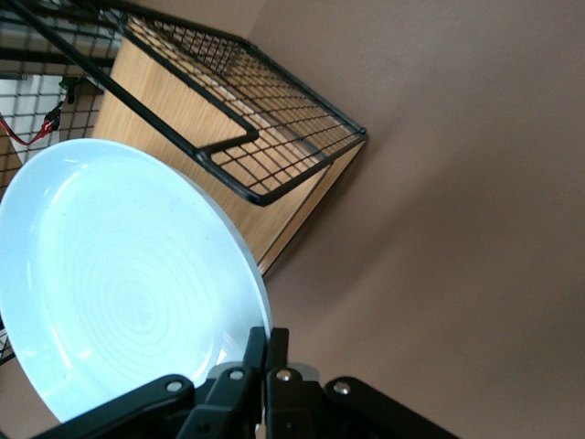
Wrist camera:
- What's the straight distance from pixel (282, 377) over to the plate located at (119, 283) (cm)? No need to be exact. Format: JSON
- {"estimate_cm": 13}
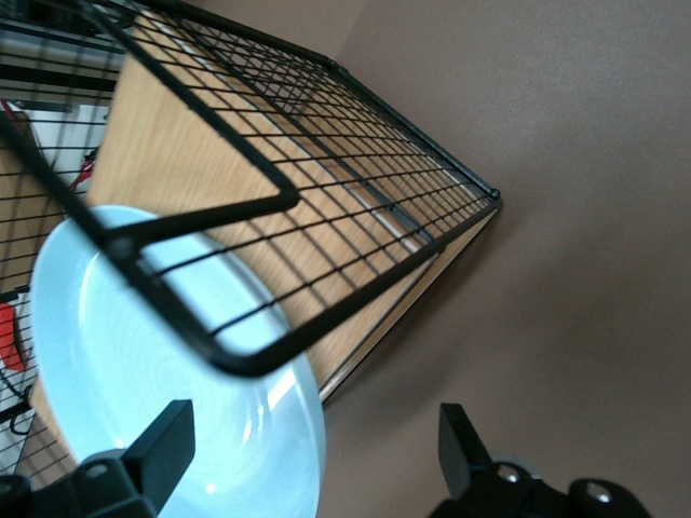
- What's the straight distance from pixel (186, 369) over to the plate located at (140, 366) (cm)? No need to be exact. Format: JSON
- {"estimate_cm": 4}
